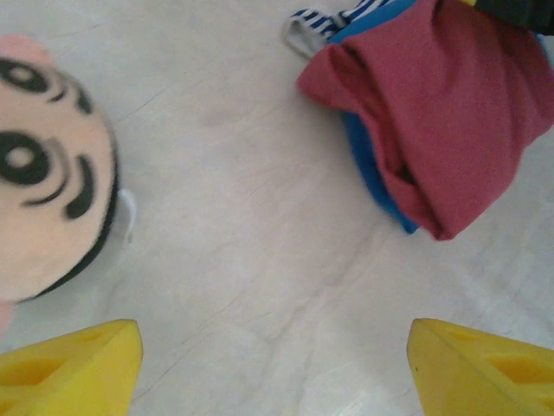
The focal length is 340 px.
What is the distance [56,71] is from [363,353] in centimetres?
26.9

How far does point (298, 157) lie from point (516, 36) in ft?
0.710

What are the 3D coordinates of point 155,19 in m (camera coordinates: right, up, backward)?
(-0.088, 0.143, -0.255)

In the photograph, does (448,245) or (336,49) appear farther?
(448,245)

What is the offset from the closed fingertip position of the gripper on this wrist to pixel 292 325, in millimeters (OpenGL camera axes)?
(14, -49, -152)

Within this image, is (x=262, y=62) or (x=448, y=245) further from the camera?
(x=448, y=245)

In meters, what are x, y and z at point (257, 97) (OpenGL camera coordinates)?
(-0.012, 0.089, -0.272)

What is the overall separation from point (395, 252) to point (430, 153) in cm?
9.0

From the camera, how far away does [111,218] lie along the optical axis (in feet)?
0.581

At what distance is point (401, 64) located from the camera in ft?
0.778

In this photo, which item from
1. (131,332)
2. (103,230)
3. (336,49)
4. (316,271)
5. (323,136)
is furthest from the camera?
(323,136)

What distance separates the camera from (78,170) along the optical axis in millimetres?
147

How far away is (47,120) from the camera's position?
14.1 cm

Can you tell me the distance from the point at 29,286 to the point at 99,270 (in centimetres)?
7.2

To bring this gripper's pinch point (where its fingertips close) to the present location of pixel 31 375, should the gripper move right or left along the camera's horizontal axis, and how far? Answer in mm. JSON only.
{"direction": "left", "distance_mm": 51}

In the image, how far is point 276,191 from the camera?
0.262 m

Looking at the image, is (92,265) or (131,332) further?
(92,265)

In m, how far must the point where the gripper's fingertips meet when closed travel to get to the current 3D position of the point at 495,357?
0.051

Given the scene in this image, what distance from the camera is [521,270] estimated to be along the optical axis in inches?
13.49

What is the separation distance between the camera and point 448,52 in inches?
10.19

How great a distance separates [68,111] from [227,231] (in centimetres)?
12.3

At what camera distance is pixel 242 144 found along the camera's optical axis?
0.852 feet

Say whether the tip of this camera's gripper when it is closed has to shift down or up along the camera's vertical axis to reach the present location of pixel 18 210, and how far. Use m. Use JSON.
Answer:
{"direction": "up", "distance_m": 0.035}

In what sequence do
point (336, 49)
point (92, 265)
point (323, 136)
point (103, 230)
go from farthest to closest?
point (323, 136) > point (336, 49) > point (92, 265) > point (103, 230)

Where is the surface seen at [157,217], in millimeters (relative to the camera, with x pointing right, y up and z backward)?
(-77, -6, -226)

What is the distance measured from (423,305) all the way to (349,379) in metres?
0.093

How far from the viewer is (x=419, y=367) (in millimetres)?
88
